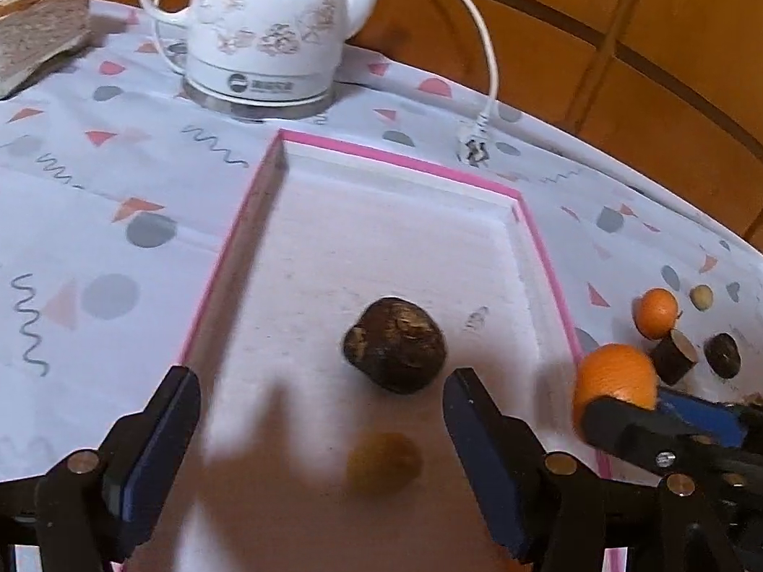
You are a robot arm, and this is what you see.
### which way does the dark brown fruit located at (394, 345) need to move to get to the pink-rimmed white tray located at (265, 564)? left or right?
Left

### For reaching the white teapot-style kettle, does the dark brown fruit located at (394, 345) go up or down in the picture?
Up

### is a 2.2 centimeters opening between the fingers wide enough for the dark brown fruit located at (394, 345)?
No

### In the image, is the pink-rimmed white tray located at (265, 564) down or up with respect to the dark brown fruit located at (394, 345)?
Down

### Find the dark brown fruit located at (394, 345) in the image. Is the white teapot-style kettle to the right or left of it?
Left

